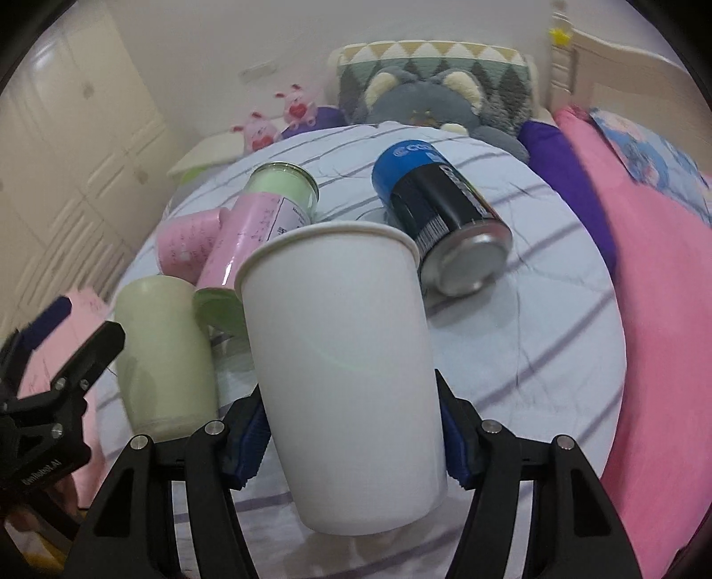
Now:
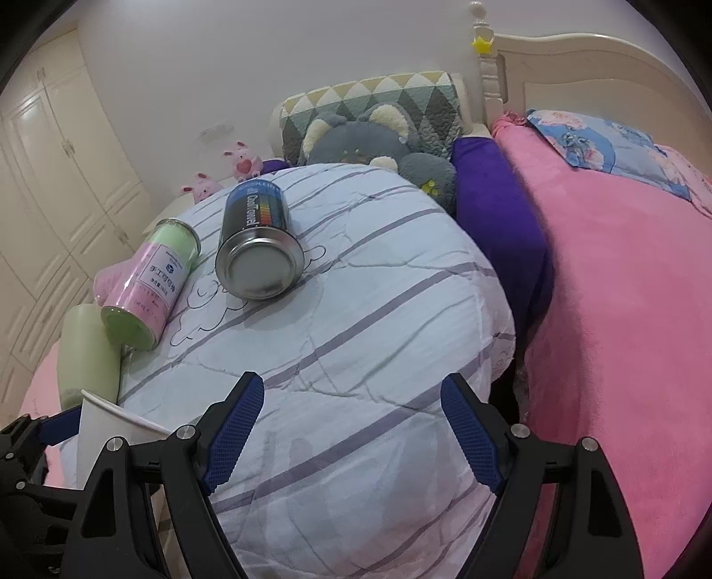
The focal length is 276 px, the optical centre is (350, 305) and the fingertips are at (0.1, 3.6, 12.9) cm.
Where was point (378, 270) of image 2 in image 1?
[562, 283]
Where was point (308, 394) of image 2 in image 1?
[531, 410]
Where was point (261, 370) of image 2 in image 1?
[477, 383]
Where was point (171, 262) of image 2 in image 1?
[300, 223]
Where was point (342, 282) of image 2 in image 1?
[534, 289]
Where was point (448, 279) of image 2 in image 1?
[611, 304]
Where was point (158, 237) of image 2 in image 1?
[264, 185]
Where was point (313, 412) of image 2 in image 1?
[540, 427]
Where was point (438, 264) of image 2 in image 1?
[601, 287]
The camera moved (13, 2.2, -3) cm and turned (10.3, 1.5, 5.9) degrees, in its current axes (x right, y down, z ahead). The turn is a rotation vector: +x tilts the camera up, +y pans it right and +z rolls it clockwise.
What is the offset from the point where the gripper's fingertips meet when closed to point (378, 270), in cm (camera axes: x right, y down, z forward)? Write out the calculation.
In image 1: (562, 283)
Lens distortion: too large to triangulate
Depth by eye ≈ 19.1 cm
Right of the camera = (x - centre x) × depth / focal length = (378 - 350) × 19.1 / 276 = 1.9 cm
Down from the camera = (y - centre y) × depth / focal length = (270 - 305) × 19.1 / 276 = -2.4 cm
Offset = (right, down, depth) - fingertips = (1.9, -2.4, 19.1) - (0.1, 3.6, 12.9) = (1.8, -6.0, 6.2) cm
Would the fingertips close on that exact spot? no
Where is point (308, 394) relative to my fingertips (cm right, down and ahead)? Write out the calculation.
In image 1: (531, 410)
Lens distortion: too large to triangulate
Depth by eye ≈ 14.3 cm
Right of the camera ≈ -2.3 cm
Down from the camera ≈ 4.9 cm
Offset = (right, down, depth) - fingertips = (-2.3, 4.9, 14.3) - (0.1, 3.6, 12.9) = (-2.4, 1.3, 1.4) cm
Would the fingertips close on that exact spot? maybe
